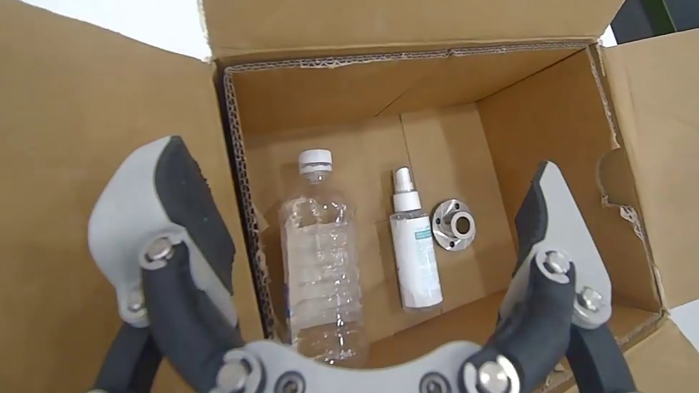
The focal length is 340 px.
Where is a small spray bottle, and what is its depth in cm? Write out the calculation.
Location: (410, 225)
Endpoints: (401, 168), (423, 308)
Apparent size = sqrt((423 - 401)^2 + (308 - 168)^2) = 142 px
True size ≈ 13.2 cm
Depth = focal length * true size / apparent size = 340 * 13.2 / 142 = 31.6 cm
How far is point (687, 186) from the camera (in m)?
0.28
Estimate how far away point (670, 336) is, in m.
0.23
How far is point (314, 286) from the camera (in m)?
0.26
